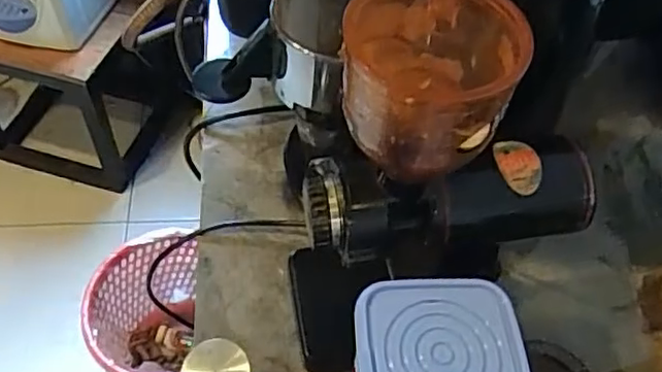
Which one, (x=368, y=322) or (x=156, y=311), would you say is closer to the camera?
(x=368, y=322)

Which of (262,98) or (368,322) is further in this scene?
(262,98)

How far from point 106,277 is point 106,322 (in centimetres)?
14.2

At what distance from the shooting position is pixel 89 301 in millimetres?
1261

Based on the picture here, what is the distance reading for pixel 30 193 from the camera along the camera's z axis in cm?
176.2

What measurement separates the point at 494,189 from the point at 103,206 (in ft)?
4.835

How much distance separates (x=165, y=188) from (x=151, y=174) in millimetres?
60

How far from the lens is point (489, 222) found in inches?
19.19

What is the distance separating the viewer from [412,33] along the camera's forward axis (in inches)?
16.15

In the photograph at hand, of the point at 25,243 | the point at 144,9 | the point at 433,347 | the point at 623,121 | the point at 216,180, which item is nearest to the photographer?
the point at 433,347

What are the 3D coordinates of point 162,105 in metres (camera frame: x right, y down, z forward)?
(-0.511, -0.244, 1.941)

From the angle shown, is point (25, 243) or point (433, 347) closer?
point (433, 347)

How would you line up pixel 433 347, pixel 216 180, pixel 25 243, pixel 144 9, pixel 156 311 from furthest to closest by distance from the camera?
pixel 25 243 → pixel 156 311 → pixel 144 9 → pixel 216 180 → pixel 433 347

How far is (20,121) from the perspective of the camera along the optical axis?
72.12 inches

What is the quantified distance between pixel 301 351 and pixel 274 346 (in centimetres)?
2.5

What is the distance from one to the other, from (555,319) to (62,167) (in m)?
1.514

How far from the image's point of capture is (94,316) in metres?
1.301

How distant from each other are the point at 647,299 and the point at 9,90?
1.979m

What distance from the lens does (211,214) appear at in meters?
0.688

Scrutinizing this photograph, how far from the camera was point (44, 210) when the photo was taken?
1742mm

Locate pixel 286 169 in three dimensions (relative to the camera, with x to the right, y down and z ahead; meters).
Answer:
(-0.050, -0.019, 0.723)

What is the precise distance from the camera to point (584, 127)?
849mm

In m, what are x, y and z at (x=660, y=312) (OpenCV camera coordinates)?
(0.246, 0.094, 0.489)
